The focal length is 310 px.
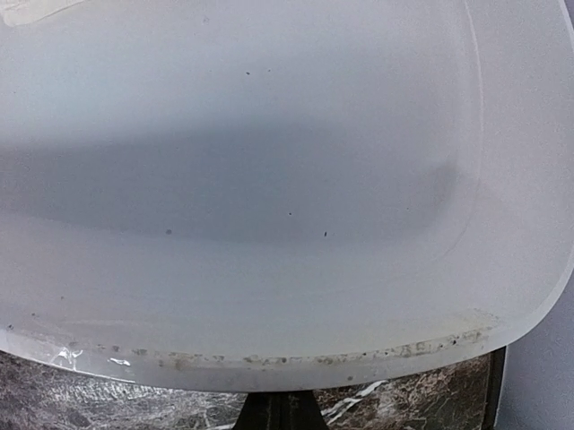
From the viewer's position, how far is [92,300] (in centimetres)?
12.7

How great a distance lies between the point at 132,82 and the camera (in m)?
0.13

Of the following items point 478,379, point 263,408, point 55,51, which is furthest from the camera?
point 478,379

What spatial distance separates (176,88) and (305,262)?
10.6 centimetres

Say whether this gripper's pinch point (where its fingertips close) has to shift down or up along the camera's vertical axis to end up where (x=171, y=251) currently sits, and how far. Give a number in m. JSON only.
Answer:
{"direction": "up", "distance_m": 0.035}

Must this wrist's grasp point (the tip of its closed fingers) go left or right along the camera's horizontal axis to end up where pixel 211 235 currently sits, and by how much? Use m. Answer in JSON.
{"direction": "left", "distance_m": 0.032}

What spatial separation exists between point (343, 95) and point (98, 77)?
0.13m

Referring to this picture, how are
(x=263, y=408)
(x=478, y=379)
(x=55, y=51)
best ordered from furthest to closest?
(x=478, y=379), (x=55, y=51), (x=263, y=408)

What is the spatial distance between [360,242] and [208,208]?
3.04 inches

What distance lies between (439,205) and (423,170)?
0.071 ft

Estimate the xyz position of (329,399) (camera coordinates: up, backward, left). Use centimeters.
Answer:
(-11.0, -16.0, -3.0)

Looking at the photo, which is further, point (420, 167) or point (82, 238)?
point (420, 167)

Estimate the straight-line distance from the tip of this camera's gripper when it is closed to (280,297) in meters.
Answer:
0.05

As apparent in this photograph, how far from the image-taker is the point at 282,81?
0.14 meters

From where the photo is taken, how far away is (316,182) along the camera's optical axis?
14.7 cm

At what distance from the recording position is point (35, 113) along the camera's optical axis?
0.12 meters

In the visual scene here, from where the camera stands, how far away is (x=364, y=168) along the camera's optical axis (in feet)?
0.49

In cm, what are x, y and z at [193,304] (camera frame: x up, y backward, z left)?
(-4.1, -13.6, 4.0)

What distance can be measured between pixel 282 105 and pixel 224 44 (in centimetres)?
4.4

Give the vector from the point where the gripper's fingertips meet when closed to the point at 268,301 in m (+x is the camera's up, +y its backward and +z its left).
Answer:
(0.011, -0.048, 0.005)

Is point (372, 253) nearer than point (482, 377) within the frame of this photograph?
Yes

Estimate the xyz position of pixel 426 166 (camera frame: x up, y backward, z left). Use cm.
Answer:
(2.7, -15.6, -8.2)

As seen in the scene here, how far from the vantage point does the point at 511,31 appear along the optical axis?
0.14 m

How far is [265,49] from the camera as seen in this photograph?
140mm

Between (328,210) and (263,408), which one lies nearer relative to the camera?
(263,408)

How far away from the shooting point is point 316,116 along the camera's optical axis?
0.15 m

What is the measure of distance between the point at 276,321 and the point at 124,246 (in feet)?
0.27
